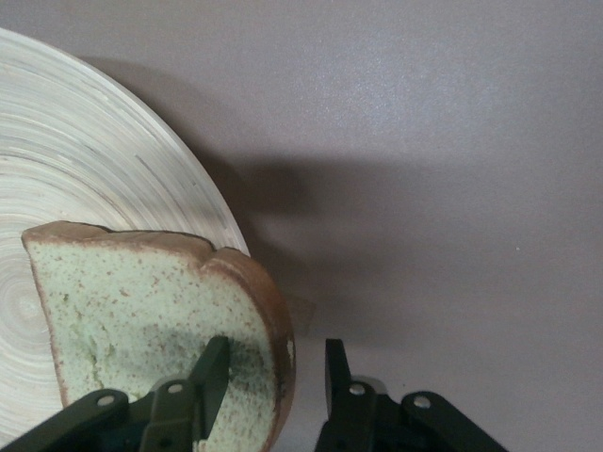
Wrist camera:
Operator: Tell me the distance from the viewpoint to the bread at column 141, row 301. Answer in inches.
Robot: In this image, the depth of the bread at column 141, row 301 is roughly 6.5 in.
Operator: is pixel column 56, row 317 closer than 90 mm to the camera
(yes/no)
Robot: No.
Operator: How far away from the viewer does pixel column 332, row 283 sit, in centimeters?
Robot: From the lens, pixel column 332, row 283 is about 20.8 cm away.
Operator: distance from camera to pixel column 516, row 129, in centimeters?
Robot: The distance between the lens and pixel column 516, row 129 is 17.8 cm.
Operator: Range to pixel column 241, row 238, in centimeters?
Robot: In this image, the depth of pixel column 241, row 238 is roughly 16.2 cm.
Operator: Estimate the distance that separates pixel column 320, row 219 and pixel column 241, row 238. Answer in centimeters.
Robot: The estimated distance from pixel column 241, row 238 to pixel column 320, row 219 is 5.4 cm.
